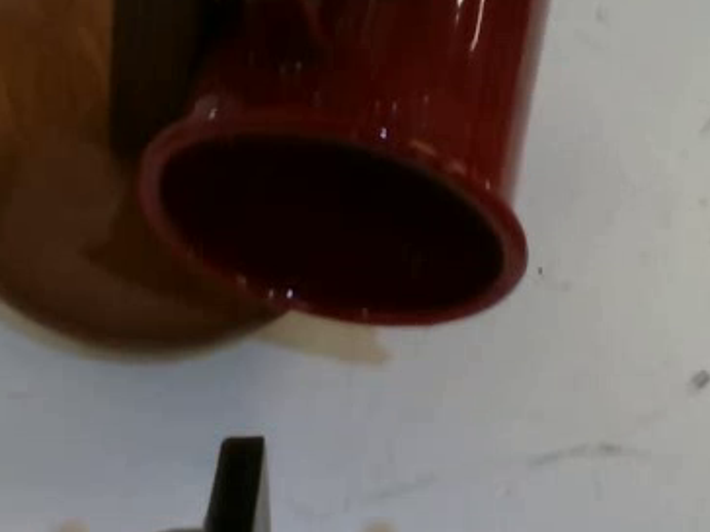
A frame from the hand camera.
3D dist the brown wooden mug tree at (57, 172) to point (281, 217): 78 millimeters
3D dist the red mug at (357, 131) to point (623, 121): 195 millimeters
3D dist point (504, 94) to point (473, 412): 131 millimeters
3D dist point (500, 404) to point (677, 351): 65 millimeters
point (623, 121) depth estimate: 425 millimeters
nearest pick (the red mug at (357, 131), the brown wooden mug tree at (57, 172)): the red mug
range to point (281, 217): 334 millimeters
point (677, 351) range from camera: 399 millimeters
